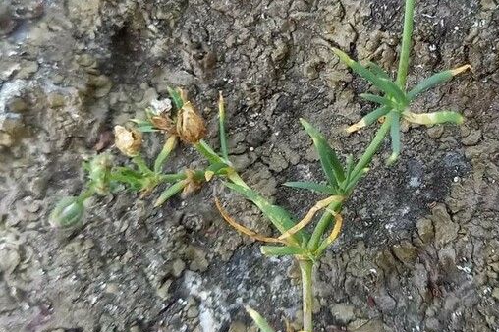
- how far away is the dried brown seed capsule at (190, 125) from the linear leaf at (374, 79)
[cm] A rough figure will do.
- Approx. 2 centimetres.
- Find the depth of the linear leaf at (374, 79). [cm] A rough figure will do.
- Approx. 10 centimetres.
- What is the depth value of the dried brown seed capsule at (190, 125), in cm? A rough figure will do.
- Approx. 10 centimetres.
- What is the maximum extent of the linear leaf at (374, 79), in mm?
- Approx. 10 millimetres.
